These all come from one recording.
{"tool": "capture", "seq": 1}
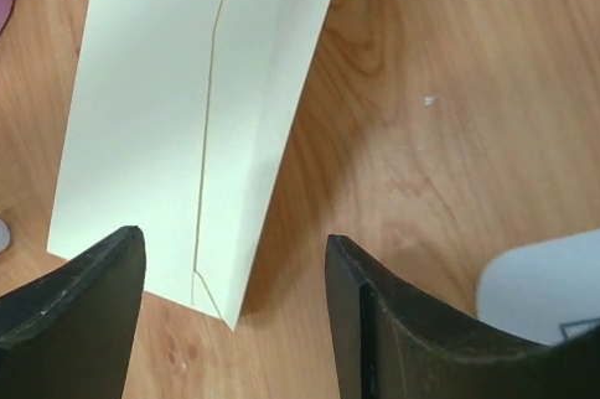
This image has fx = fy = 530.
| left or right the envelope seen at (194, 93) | left |
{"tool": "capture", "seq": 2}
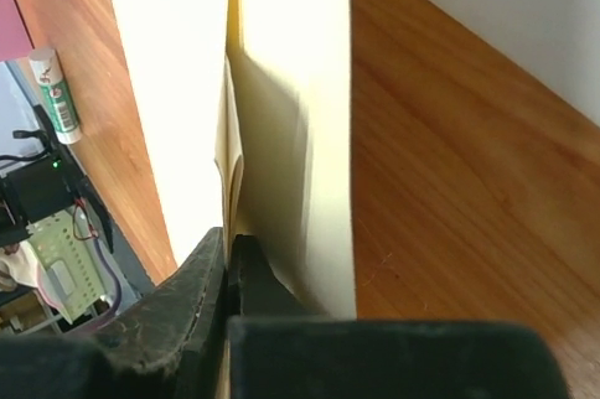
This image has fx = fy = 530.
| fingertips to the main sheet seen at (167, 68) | 0.071 m |
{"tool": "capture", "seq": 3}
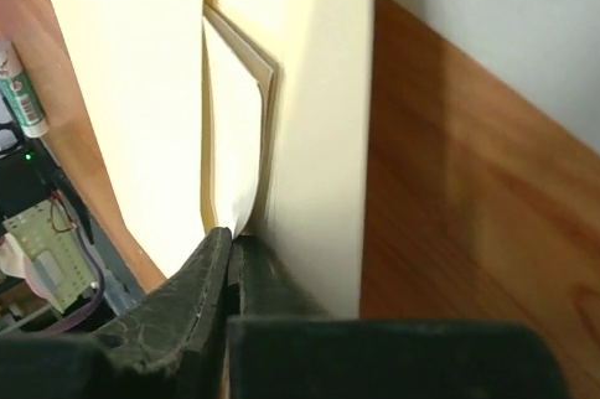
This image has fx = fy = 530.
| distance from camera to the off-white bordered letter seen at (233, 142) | 0.112 m |
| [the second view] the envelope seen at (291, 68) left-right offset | 0.014 m right |
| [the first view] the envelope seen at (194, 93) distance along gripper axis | 0.084 m |
